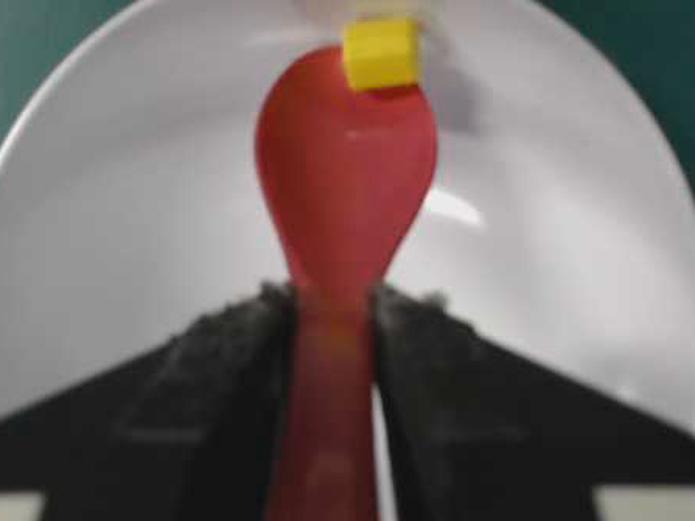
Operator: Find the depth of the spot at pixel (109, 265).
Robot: Approximately 24.8 centimeters
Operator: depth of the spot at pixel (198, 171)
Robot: Approximately 26.2 centimeters
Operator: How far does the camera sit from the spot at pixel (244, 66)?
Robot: Approximately 24.8 centimeters
